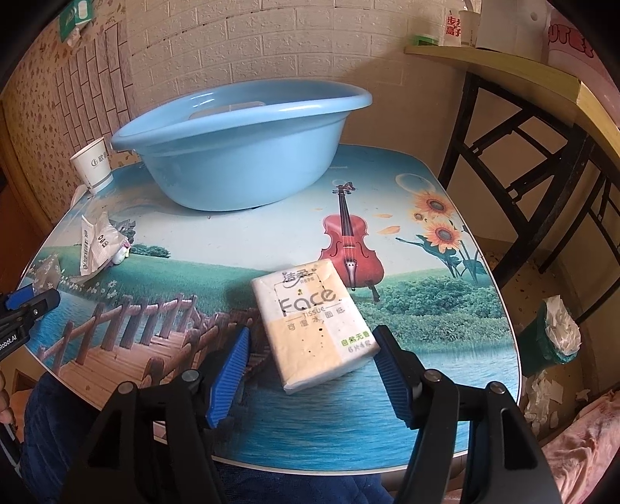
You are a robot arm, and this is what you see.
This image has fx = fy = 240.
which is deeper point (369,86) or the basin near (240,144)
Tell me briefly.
Point (369,86) is further.
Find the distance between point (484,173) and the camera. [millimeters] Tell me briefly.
Roughly 383mm from the viewpoint.
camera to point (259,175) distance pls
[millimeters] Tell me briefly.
Around 160mm.
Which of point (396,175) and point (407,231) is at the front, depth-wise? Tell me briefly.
That's point (407,231).
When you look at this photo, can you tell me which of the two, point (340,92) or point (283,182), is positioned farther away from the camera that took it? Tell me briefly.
Point (340,92) sits farther back.
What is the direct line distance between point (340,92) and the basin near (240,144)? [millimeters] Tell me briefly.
Roughly 163mm.
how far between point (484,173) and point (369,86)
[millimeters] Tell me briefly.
I'd say 386mm.
